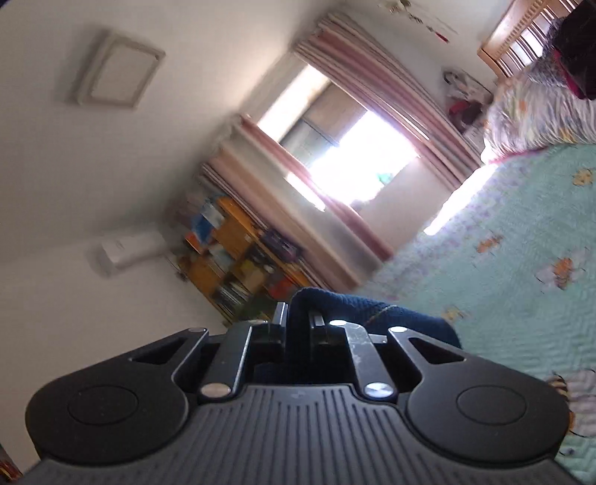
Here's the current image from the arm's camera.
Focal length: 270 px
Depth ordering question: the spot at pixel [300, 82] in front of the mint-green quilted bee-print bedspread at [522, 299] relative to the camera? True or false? False
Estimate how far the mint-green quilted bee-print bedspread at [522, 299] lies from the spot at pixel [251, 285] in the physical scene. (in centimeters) Roughly 249.4 centimeters.
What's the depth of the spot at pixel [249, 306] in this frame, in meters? 2.753 meters or so.
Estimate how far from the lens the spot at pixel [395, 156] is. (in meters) 2.509 meters.
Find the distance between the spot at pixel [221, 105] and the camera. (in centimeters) Maybe 234.7 centimeters.
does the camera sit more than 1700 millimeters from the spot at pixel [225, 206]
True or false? True
